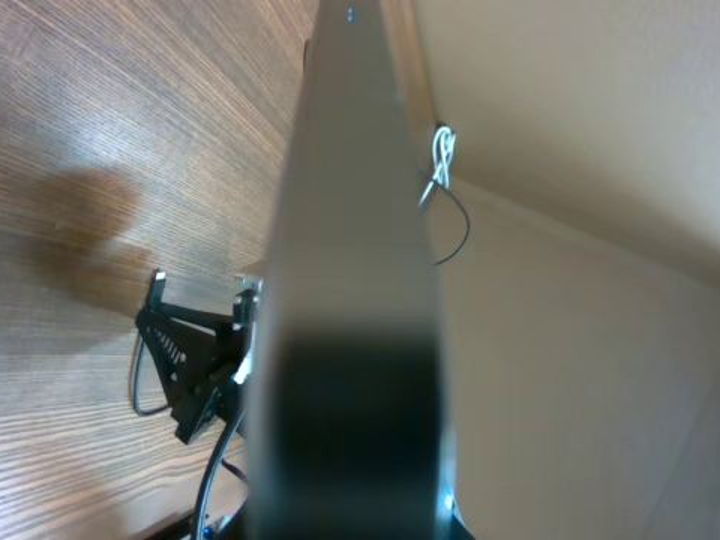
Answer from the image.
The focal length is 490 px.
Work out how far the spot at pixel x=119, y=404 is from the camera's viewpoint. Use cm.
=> 41.8 centimetres
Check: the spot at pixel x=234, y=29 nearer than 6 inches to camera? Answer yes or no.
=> no
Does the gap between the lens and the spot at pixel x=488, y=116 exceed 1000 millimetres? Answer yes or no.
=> no
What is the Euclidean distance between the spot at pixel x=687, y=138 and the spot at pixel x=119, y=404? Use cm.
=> 67.5 centimetres
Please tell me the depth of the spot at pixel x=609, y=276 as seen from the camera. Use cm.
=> 97.0 centimetres
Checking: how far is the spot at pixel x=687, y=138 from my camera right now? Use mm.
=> 579 millimetres
